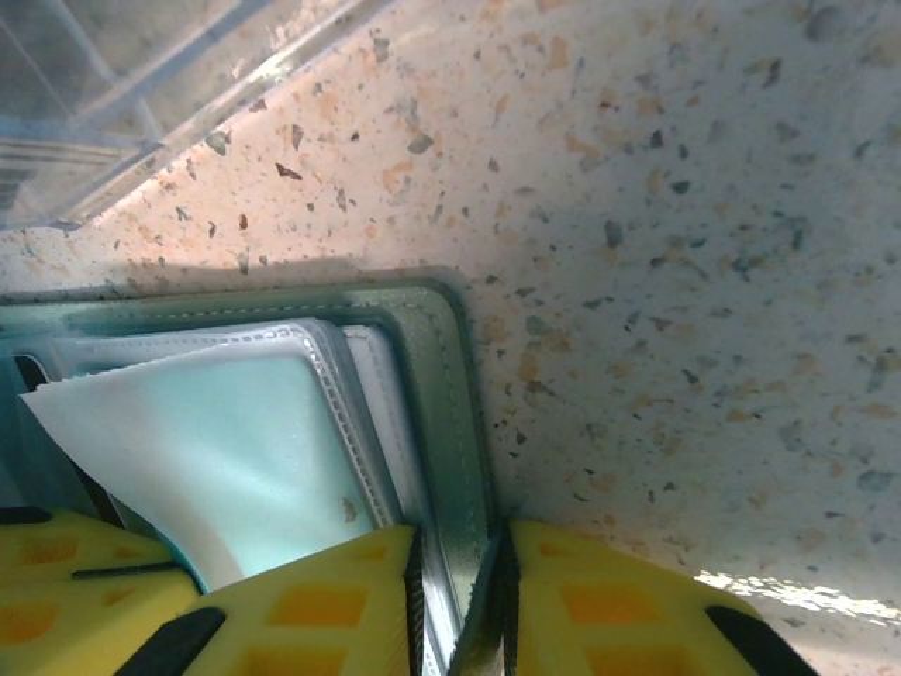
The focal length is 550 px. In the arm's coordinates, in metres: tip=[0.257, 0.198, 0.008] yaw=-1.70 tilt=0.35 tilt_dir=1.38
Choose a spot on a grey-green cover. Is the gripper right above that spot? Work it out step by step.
Grey-green cover: pixel (439, 352)
Where the gripper would land: (460, 548)
Error right in the picture ~ -0.004 m
Error up in the picture ~ 0.035 m
Picture right, in the arm's axes = (cos(yaw), sin(yaw)) = (cos(-1.70), sin(-1.70)) = (-0.129, -0.992)
Picture up, in the arm's axes = (-sin(yaw), cos(yaw)) = (0.992, -0.129)
Move = error right * picture right + error up * picture up = -0.004 * (-0.129, -0.992) + 0.035 * (0.992, -0.129) = (0.035, -0.001) m
Goal = tip + move = (0.257, 0.198) + (0.035, -0.001) = (0.292, 0.197) m
Length of the move = sqrt(0.035**2 + (-0.001)**2) = 0.035 m
Lined up (within 0.02 m)? 0.035 >= 0.02, so no
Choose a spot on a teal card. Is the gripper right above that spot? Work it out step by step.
Teal card: pixel (211, 437)
Where the gripper would land: (460, 548)
Error right in the picture ~ -0.042 m
Error up in the picture ~ 0.018 m
Picture right, in the arm's axes = (cos(yaw), sin(yaw)) = (cos(-1.70), sin(-1.70)) = (-0.129, -0.992)
Picture up, in the arm's axes = (-sin(yaw), cos(yaw)) = (0.992, -0.129)
Move = error right * picture right + error up * picture up = -0.042 * (-0.129, -0.992) + 0.018 * (0.992, -0.129) = (0.023, 0.039) m
Goal = tip + move = (0.257, 0.198) + (0.023, 0.039) = (0.280, 0.237) m
Length of the move = sqrt(0.023**2 + 0.039**2) = 0.045 m
Lined up (within 0.02 m)? 0.045 >= 0.02, so no
